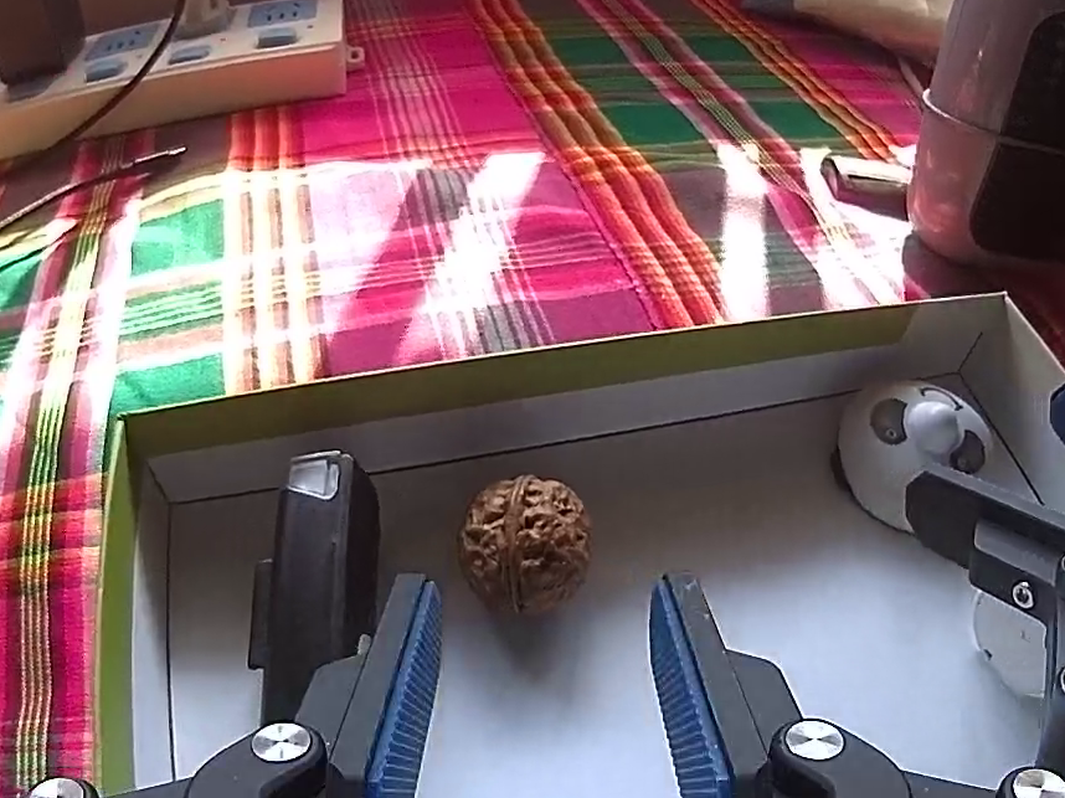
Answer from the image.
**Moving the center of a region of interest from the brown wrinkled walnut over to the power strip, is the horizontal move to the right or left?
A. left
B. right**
A. left

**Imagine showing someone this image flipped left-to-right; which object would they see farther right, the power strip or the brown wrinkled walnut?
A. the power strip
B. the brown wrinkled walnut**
A. the power strip

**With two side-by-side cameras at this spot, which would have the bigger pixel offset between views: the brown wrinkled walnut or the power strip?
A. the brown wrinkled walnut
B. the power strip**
A. the brown wrinkled walnut

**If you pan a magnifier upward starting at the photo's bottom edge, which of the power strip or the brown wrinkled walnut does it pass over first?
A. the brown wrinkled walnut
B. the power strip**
A. the brown wrinkled walnut

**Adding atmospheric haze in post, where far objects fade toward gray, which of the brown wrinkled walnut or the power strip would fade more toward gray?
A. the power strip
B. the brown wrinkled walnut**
A. the power strip

